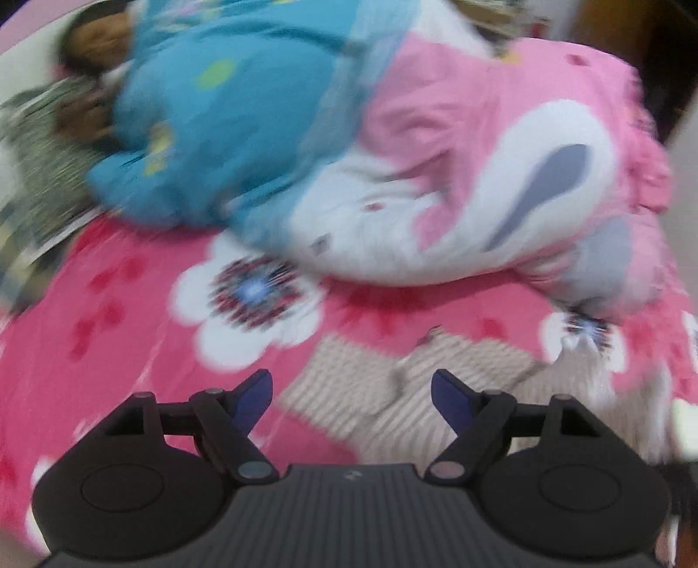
What is the distance between the camera and the bedsheet located at (130, 349)?
Estimated at 38.6 cm.
Between the point at (419, 162) and the teal blanket located at (227, 109), which is at greater depth?
The point at (419, 162) is deeper.
What depth does the camera see the big rolled comforter located at (501, 174) at?
About 34.5 cm.
